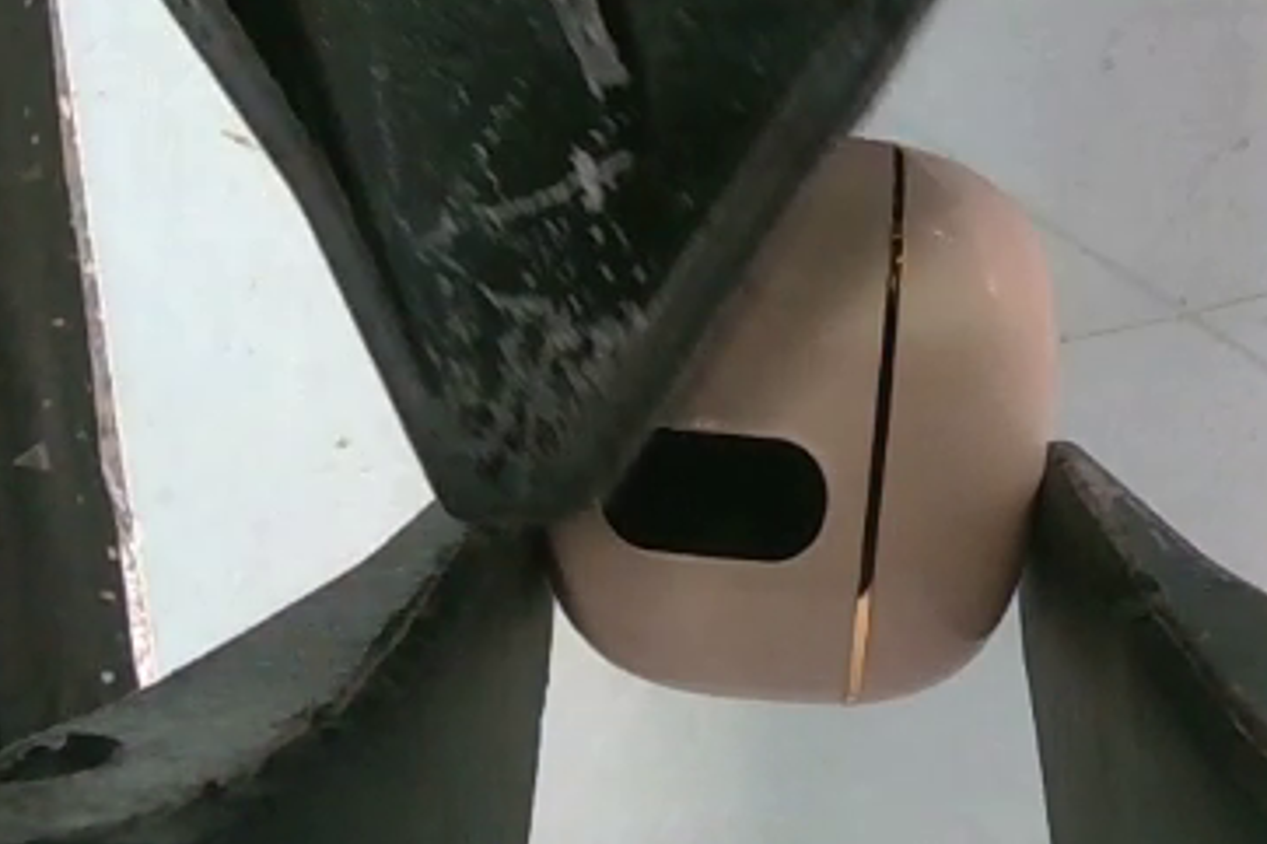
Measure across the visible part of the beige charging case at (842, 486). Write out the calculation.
Physical size ≈ 5.0 cm
Endpoints: (695, 688), (1032, 227)
Size in the image = √((1032 - 695)² + (688 - 227)²) = 571 px
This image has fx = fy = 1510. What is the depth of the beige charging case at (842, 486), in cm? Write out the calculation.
Depth = focal length × physical size / size in the image = 1510 × 5.0 / 571 = 13.2 cm
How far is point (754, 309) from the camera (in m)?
0.120
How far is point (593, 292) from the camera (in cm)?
9.6
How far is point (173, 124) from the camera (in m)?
0.249
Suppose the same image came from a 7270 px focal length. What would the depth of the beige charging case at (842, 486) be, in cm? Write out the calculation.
Depth = focal length × physical size / size in the image = 7270 × 5.0 / 571 = 63.7 cm
